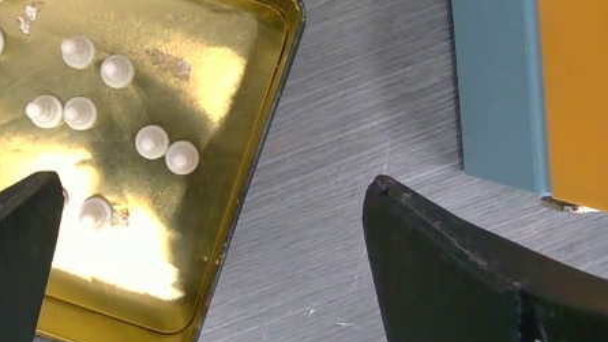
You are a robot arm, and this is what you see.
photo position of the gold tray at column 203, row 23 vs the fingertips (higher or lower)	Higher.
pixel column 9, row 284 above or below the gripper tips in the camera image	Below.
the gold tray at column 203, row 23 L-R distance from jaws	0.004 meters to the left.
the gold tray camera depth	0.287 meters.
